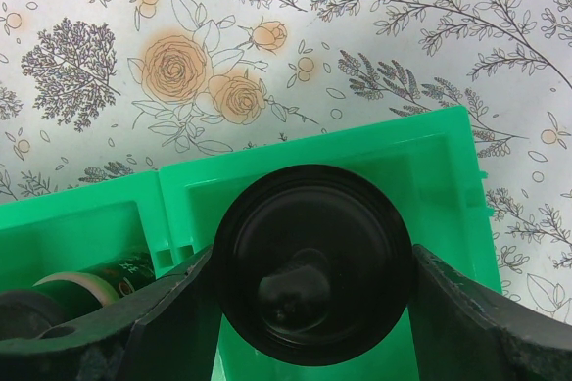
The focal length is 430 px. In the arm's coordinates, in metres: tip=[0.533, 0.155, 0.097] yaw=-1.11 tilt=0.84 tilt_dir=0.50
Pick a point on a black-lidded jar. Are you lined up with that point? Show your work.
Black-lidded jar: at (314, 232)
Spot straight below the gripper: (315, 249)
Gap right in the picture ≈ 0.001 m
Gap up in the picture ≈ 0.009 m
Picture right, in the arm's axes = (cos(yaw), sin(yaw)) = (cos(-1.11), sin(-1.11)) = (0.445, -0.896)
Picture up, in the arm's axes = (-sin(yaw), cos(yaw)) = (0.896, 0.445)
Move = gap right × picture right + gap up × picture up = 0.001 × (0.445, -0.896) + 0.009 × (0.896, 0.445) = (0.009, 0.003) m
New position = tip + move = (0.533, 0.155) + (0.009, 0.003) = (0.542, 0.158) m
Distance to move = √(0.009² + 0.003²) = 0.009 m
Lined up (within 0.02 m)? 0.009 < 0.02, so yes
